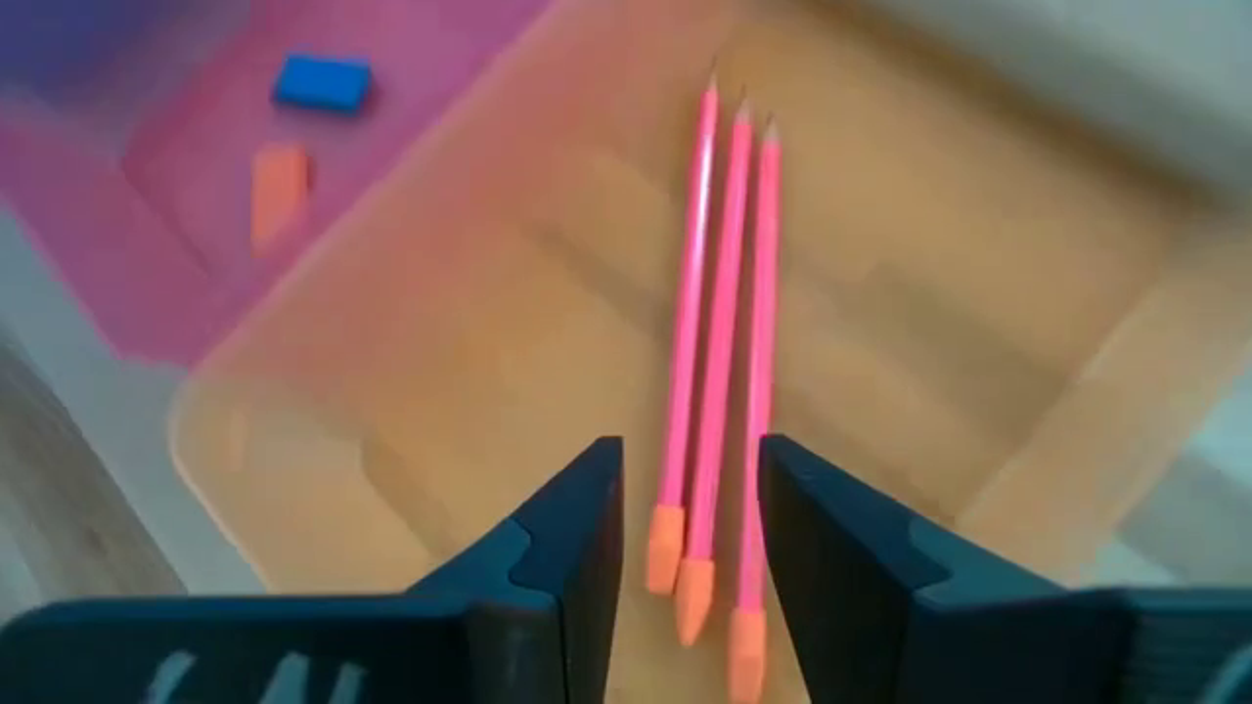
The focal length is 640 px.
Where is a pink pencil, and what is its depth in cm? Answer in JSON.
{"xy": [697, 560], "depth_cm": 19.3}
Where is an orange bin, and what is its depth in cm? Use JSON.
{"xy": [1014, 315], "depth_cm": 19.9}
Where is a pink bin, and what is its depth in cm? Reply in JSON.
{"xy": [141, 116], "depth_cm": 29.6}
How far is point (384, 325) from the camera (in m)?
0.218
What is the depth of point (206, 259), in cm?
26.8
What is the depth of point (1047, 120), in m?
0.205
